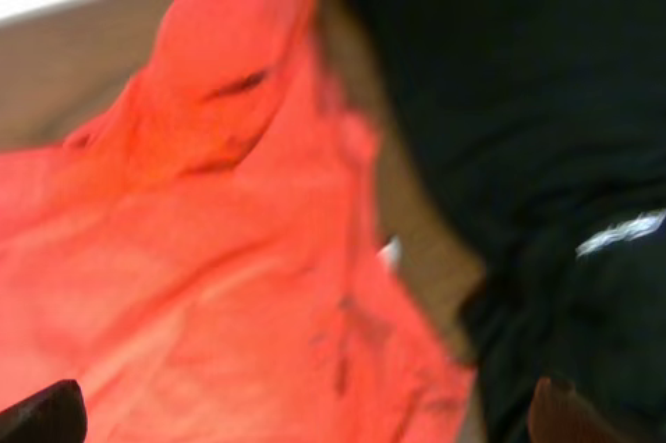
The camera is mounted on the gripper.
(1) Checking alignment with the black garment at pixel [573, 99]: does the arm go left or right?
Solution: right
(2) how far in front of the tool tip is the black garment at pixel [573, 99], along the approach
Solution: 28.2cm
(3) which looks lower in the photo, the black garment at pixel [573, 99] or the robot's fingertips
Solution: the robot's fingertips
